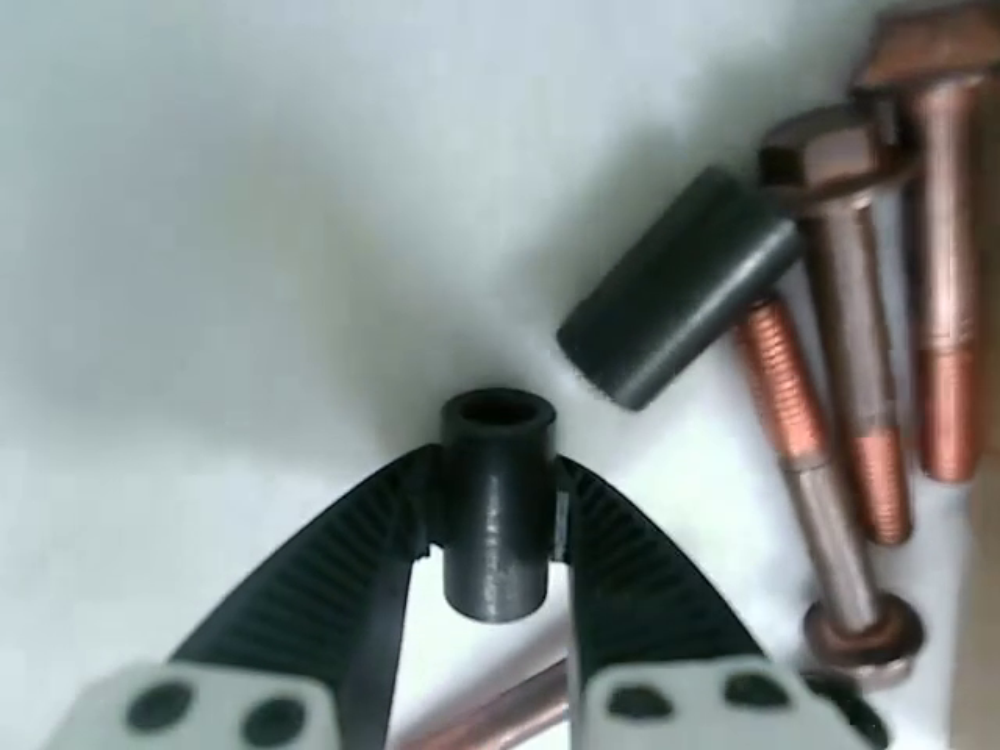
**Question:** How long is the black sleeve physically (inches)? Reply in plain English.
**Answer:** The estimated length of the black sleeve is 1.5 inches.

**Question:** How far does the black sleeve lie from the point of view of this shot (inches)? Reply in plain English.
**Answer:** Seen from the camera, the black sleeve lies at a depth of 4.5 inches.

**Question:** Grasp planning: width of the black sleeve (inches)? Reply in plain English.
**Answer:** Width-wise, the black sleeve comes in at 0.8 inches.

